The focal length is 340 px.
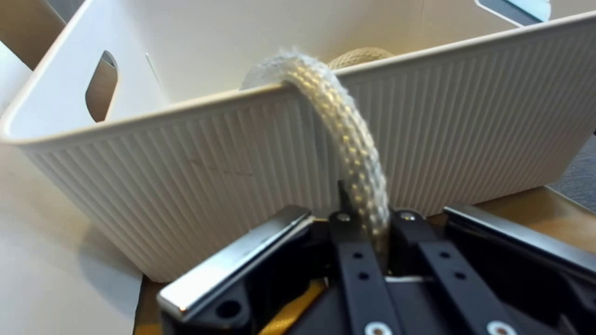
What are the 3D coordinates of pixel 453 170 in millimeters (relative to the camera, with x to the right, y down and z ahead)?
(111, 2, 243)

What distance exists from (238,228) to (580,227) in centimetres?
26.6

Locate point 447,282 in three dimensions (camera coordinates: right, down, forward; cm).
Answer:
(3.7, 2.8, 8.4)

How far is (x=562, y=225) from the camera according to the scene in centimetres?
27.1

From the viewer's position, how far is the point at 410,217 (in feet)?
0.430

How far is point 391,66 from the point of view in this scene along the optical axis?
0.554ft

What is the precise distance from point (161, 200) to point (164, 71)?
11.33 inches

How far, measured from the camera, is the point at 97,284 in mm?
221

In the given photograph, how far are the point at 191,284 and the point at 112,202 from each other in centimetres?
13.5

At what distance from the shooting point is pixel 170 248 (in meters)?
0.242

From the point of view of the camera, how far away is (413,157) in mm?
222

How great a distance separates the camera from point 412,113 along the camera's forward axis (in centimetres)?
19.4

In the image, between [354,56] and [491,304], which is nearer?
[491,304]

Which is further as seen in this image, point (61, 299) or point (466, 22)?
point (466, 22)

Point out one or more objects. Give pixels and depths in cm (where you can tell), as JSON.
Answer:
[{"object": "whitish braided rope", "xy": [347, 128]}, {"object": "white bin", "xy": [186, 186], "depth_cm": 20.0}]

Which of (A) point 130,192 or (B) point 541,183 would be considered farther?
(B) point 541,183

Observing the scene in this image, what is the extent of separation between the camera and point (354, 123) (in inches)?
5.23

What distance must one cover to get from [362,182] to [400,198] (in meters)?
0.131
